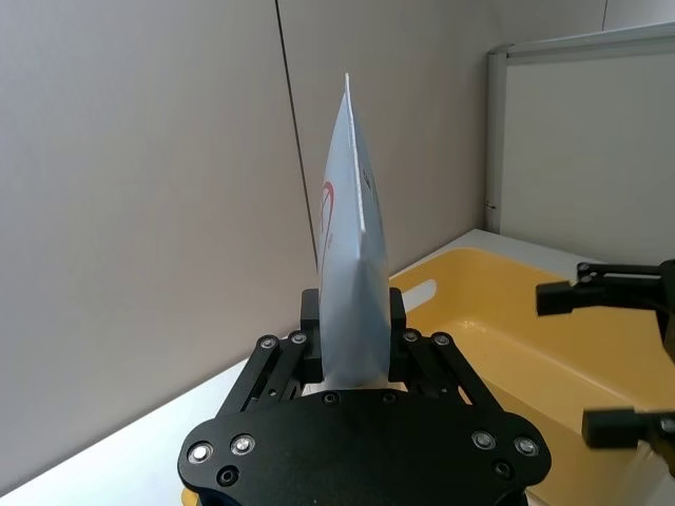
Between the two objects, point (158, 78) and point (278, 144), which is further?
point (278, 144)

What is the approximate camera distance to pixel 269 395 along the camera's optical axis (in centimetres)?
13.4

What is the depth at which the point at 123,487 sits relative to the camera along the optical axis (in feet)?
1.410

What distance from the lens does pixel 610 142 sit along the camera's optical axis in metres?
0.692

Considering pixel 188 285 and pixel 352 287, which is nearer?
pixel 352 287

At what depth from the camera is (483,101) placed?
0.835 meters

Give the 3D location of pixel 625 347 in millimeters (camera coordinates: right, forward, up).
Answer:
(323, 459, -104)

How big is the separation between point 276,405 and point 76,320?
1.305 feet

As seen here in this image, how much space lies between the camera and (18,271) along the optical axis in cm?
37.9

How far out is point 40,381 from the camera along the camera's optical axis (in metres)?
0.418

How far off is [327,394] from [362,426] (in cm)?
1.6

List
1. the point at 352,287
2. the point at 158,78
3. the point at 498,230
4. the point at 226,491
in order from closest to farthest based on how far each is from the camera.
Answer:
the point at 226,491 → the point at 352,287 → the point at 158,78 → the point at 498,230

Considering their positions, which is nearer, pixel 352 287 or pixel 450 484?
pixel 450 484

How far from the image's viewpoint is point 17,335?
39.2 centimetres

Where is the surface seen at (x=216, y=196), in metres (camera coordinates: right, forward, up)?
(-0.145, 0.504, 0.070)

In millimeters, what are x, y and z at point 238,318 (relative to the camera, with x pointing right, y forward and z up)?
(-137, 584, -91)

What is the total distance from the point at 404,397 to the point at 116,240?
404mm

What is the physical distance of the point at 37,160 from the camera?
1.205 ft

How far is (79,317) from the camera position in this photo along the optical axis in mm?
429

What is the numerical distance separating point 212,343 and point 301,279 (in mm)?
165

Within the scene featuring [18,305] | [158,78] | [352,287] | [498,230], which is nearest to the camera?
[352,287]

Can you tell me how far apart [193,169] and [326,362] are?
1.268 ft

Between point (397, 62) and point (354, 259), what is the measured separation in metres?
0.610
